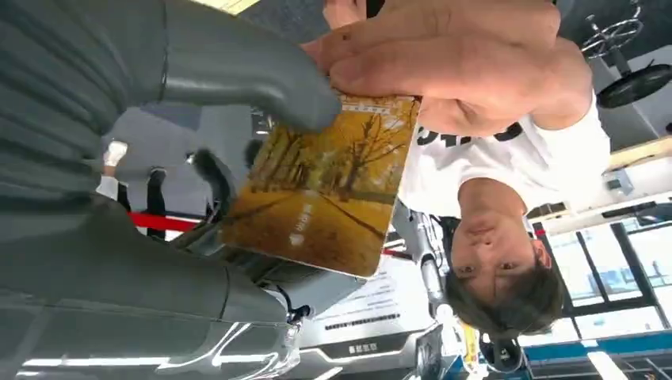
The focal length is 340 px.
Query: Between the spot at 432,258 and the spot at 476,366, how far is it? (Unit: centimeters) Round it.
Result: It's about 57 cm.
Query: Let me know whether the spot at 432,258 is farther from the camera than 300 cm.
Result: No
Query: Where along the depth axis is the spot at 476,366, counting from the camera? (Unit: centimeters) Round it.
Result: About 170 cm from the camera.
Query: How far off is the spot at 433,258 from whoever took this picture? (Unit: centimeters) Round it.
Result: Around 178 cm.
